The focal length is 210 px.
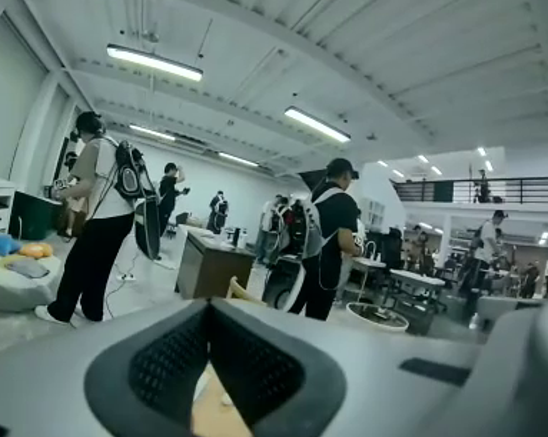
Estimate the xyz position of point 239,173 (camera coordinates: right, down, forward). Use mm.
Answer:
(-786, -1068, 5024)

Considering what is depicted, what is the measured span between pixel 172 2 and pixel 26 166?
3.072 metres

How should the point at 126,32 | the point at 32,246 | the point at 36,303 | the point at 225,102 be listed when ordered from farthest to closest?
the point at 225,102, the point at 126,32, the point at 32,246, the point at 36,303

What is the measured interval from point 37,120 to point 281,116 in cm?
398.2

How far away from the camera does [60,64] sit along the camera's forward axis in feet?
5.597

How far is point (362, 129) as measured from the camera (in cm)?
347.7

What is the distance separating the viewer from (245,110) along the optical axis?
344.6 cm

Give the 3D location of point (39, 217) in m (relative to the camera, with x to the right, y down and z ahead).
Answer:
(-2.814, 0.081, 1.654)

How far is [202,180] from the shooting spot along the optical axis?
15.111 ft

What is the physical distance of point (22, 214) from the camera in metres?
1.425

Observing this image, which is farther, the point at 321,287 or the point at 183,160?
the point at 183,160

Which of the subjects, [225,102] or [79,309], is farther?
[225,102]

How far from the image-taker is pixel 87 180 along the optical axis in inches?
37.78

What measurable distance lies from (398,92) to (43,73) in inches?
196.85

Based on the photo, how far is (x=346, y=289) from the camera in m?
3.803

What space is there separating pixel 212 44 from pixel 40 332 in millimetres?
3066

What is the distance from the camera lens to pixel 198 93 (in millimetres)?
2996

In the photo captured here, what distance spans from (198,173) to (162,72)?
2416mm

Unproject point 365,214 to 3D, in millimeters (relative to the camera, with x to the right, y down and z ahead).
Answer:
(1901, -52, 4595)

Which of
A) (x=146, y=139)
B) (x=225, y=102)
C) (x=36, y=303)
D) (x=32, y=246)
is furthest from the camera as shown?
(x=146, y=139)

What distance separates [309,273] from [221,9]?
221.3 cm

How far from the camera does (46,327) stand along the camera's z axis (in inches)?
33.13

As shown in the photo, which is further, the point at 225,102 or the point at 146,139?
the point at 146,139
